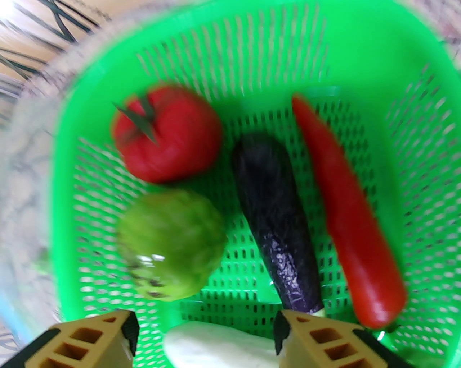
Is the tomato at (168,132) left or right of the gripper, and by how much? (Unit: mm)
left by 27 mm
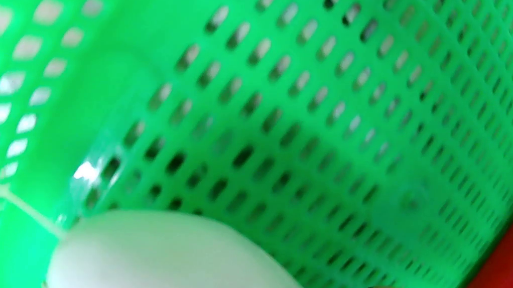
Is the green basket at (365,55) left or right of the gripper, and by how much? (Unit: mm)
right by 28 mm
